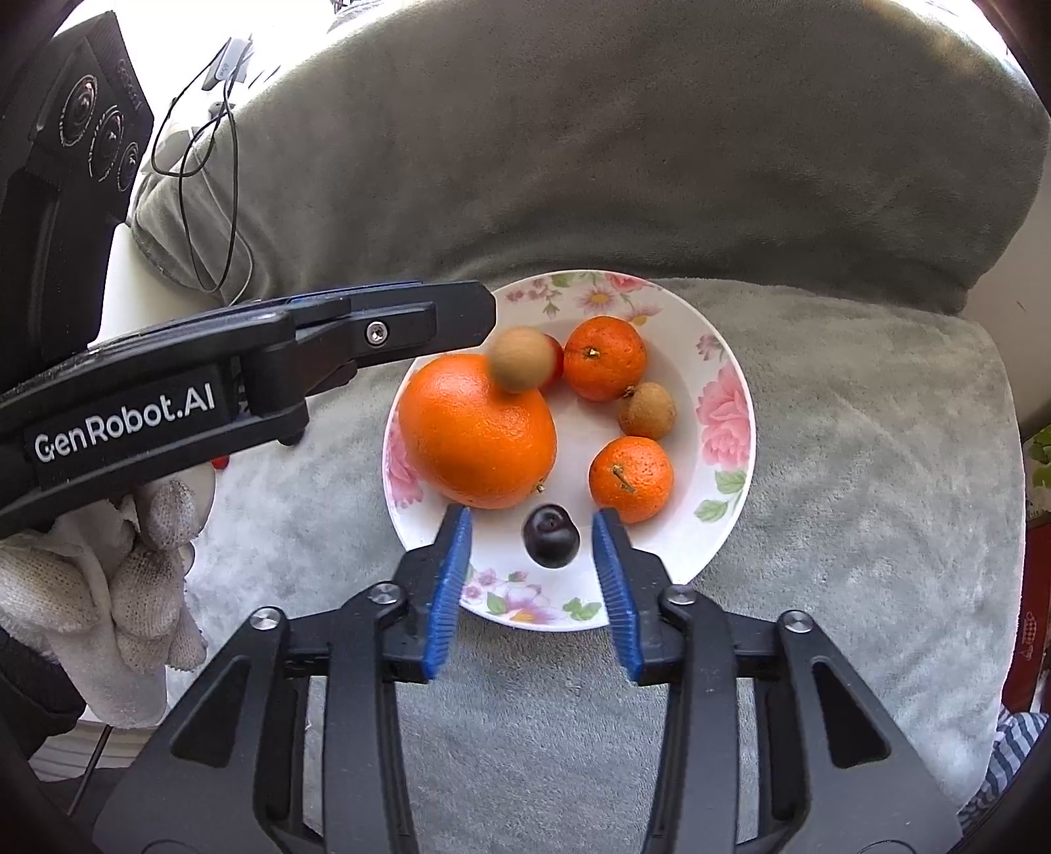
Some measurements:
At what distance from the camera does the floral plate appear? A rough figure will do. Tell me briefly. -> Close to 17 cm.
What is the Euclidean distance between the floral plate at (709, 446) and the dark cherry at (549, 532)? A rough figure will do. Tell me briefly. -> roughly 8 cm
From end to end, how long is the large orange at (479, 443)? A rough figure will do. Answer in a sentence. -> I'd guess 7 cm.
